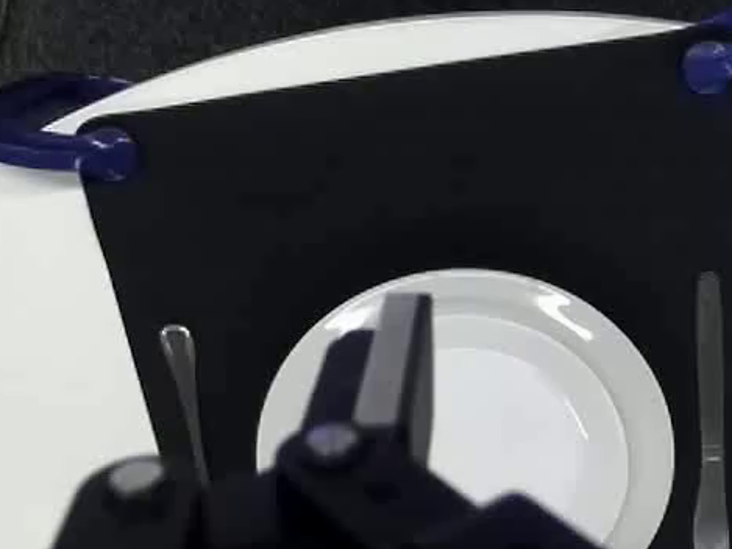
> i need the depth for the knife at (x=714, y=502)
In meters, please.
I'd estimate 0.644 m.
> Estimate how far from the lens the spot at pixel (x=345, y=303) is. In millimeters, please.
It's 603 mm away.
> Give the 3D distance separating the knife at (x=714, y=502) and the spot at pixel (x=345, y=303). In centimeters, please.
My estimate is 26.0 cm.
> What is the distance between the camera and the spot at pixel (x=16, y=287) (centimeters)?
The camera is 64.4 cm from the spot at pixel (x=16, y=287).
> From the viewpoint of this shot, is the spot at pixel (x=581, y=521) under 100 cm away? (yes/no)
yes
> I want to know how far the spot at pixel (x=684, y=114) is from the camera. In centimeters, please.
Looks like 56.2 cm.
